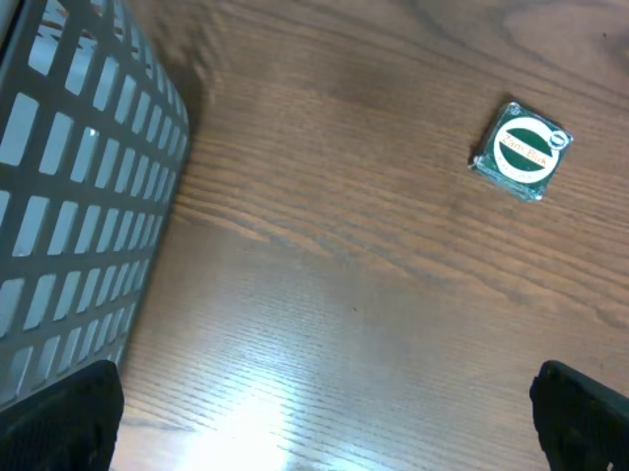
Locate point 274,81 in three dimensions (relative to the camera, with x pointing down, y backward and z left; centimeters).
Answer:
(-14.1, -39.1, 3.6)

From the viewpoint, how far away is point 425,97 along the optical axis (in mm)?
384

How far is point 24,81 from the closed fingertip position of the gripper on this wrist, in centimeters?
15.0

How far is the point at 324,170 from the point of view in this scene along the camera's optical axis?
1.264ft

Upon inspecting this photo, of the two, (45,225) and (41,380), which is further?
(41,380)

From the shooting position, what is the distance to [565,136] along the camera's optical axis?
0.354 meters

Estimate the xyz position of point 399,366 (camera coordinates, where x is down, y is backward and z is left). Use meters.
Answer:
(0.117, -0.375, -0.075)

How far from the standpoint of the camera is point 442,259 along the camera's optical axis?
37.7 cm

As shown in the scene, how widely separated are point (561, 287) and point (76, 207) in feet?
1.242

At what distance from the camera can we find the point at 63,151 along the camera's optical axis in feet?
0.624

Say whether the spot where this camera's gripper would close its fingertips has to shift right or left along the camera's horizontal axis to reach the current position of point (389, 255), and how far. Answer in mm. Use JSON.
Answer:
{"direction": "right", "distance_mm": 66}

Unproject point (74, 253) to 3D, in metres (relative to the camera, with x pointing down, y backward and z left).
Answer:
(0.009, -0.227, 0.127)

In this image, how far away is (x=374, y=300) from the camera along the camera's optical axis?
37.8cm

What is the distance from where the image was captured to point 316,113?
0.388 metres

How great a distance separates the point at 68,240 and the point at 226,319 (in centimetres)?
18.6

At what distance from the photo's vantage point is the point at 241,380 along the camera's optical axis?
38.0cm

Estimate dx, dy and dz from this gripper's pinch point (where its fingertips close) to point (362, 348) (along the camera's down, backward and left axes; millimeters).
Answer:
(67, -282, -42)

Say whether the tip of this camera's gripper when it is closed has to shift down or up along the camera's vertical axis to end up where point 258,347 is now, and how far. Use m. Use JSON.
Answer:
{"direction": "down", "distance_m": 0.066}

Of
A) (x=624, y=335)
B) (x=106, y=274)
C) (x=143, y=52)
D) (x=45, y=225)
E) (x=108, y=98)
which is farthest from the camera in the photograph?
(x=624, y=335)

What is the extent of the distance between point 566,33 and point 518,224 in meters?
0.182

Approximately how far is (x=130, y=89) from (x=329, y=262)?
21.2 cm

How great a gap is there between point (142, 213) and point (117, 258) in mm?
41

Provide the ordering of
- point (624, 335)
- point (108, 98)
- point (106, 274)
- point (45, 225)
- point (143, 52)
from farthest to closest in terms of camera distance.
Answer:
1. point (624, 335)
2. point (106, 274)
3. point (143, 52)
4. point (108, 98)
5. point (45, 225)

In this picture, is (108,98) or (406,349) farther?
(406,349)

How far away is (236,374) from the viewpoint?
380 mm

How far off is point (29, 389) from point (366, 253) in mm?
259

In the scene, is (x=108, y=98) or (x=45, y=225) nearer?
(x=45, y=225)
